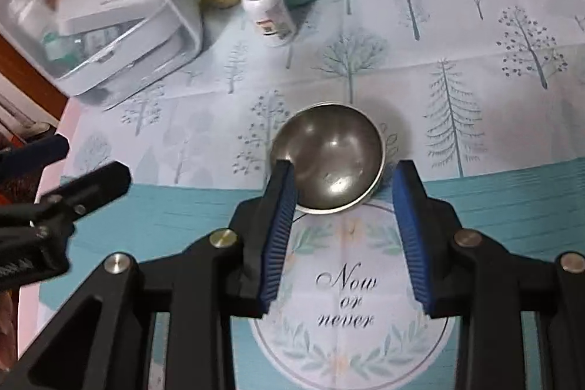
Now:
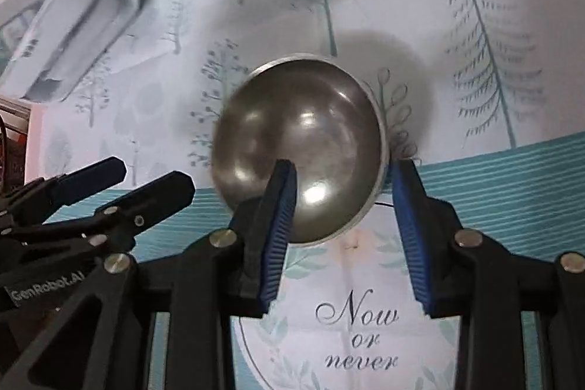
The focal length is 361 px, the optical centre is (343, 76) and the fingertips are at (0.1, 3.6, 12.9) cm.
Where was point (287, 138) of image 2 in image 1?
[320, 154]
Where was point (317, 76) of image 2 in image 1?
[342, 116]
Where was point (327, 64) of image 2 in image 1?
[350, 108]
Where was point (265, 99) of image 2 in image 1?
[301, 130]
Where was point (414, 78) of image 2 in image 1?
[402, 131]
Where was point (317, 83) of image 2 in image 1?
[341, 121]
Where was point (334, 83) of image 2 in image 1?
[353, 120]
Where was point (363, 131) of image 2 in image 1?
[369, 153]
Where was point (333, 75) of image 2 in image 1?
[353, 115]
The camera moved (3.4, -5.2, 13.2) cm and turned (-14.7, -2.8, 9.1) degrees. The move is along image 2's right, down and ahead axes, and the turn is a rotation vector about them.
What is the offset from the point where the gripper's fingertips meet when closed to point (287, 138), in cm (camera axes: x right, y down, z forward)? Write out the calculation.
In image 1: (320, 154)
Lens distortion: small
With the camera's turn undone = (320, 154) rotated by (14.7, 2.8, -9.1) degrees = (343, 62)
Parallax in y = 62 - 138 = -76 px
Pixels from centre = 62 - 76 = -14 px
Depth = (focal length * move down - pixels from centre * move ahead) / parallax = (361 * (-5.2) - (-14) * 13.2) / (-76) = (-1877.2 - (-184.8)) / (-76) = -1692.4 / (-76) = 22.3 cm
Right of the camera = (x - centre x) * depth / focal length = (287 - 343) * 22.3 / 361 = -3.5 cm
Down from the camera = (y - centre y) * depth / focal length = (138 - 76) * 22.3 / 361 = 3.8 cm
Offset = (right, down, depth) - fingertips = (-3.5, 3.8, 22.3) - (0.1, 3.6, 12.9) = (-3.6, 0.2, 9.4) cm
Would closing now pinch that exact spot? no
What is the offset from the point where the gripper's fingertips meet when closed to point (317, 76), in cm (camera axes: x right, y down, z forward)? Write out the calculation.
In image 1: (342, 116)
Lens distortion: small
With the camera's turn undone = (342, 116) rotated by (14.7, 2.8, -9.1) degrees = (359, 21)
Parallax in y = 21 - 76 = -55 px
Pixels from centre = 21 - 76 = -55 px
Depth = (focal length * move down - pixels from centre * move ahead) / parallax = (361 * (-5.2) - (-55) * 13.2) / (-55) = (-1877.2 - (-726)) / (-55) = -1151.2 / (-55) = 20.9 cm
Right of the camera = (x - centre x) * depth / focal length = (317 - 343) * 20.9 / 361 = -1.5 cm
Down from the camera = (y - centre y) * depth / focal length = (76 - 76) * 20.9 / 361 = 0.0 cm
Offset = (right, down, depth) - fingertips = (-1.5, 0.0, 20.9) - (0.1, 3.6, 12.9) = (-1.6, -3.6, 8.0) cm
Would closing now pinch that exact spot? no
